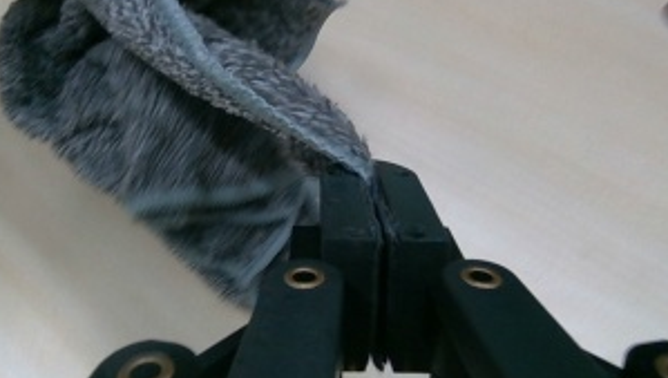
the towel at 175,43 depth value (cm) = 11.7
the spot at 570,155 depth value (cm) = 25.3
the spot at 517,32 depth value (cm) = 30.9
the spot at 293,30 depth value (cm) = 20.4
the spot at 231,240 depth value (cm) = 18.3
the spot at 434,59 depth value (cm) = 29.3
